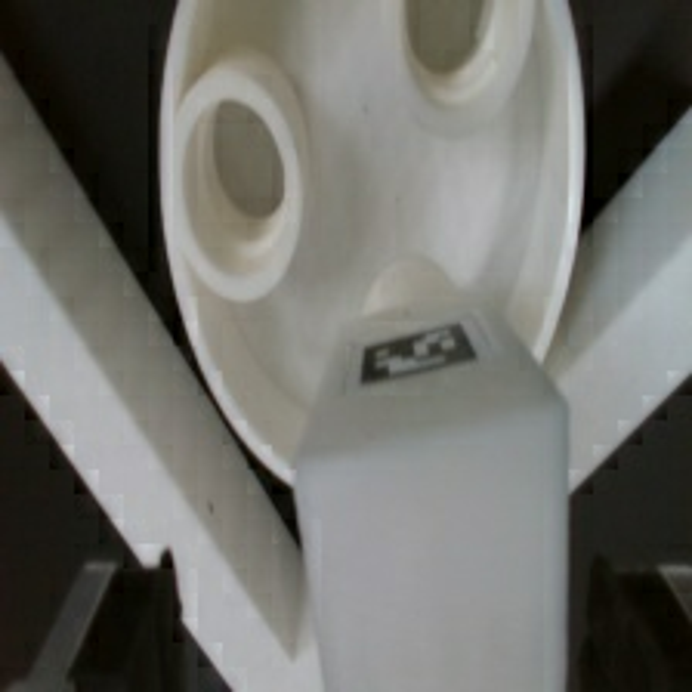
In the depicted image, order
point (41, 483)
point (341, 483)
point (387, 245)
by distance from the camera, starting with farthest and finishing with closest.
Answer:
1. point (41, 483)
2. point (387, 245)
3. point (341, 483)

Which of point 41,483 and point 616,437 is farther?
point 41,483

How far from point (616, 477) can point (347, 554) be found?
0.14 metres

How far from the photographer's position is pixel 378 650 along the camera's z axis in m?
0.07

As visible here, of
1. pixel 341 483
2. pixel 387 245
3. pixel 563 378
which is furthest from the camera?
pixel 387 245

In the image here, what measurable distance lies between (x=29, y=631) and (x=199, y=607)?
0.10 m

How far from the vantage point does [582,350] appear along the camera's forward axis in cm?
12.8

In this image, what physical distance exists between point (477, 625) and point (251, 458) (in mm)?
116

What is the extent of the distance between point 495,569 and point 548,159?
8.8 centimetres

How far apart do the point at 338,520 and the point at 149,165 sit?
110 mm

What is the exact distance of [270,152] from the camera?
0.14 m

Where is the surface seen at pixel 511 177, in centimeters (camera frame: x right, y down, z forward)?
(4.6, -2.6, 14.1)

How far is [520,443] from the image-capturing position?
6.3cm

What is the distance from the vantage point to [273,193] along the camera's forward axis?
0.481 feet

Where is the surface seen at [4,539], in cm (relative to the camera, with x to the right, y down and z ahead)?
(-13.1, 4.2, 18.4)

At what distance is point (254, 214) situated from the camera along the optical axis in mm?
144

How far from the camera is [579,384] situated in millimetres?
129

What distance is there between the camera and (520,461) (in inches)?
2.49

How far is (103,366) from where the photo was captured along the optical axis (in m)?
0.13

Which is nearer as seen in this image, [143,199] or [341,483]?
[341,483]

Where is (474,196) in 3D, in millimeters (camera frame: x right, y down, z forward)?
(36, -24, 143)

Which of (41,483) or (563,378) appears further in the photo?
(41,483)
